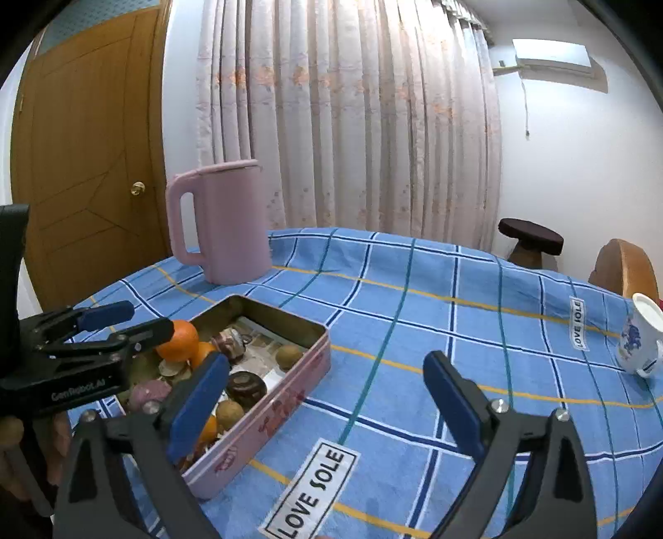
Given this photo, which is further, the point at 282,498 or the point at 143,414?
the point at 282,498

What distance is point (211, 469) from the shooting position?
4.94 inches

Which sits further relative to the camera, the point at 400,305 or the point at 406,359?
the point at 400,305

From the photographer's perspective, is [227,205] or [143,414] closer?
[143,414]

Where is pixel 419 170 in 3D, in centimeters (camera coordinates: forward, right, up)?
(134.0, 57.9, 68.1)

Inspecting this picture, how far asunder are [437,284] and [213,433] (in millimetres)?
357

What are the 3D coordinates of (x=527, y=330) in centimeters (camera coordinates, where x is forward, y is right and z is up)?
(26.9, 28.8, -6.5)

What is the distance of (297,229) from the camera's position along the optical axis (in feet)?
1.750

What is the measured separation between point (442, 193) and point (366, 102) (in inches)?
33.50

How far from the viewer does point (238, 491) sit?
136 millimetres

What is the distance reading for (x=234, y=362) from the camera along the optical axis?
26.5cm

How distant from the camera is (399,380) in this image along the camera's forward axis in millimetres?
234

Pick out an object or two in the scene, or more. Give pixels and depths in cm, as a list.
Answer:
- dark stool (531, 241): 145.7 cm

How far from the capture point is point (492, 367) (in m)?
0.229

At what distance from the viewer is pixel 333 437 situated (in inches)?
7.22

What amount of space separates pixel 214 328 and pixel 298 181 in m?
0.923

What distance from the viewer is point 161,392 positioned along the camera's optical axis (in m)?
0.170

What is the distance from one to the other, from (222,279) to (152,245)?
0.769 metres
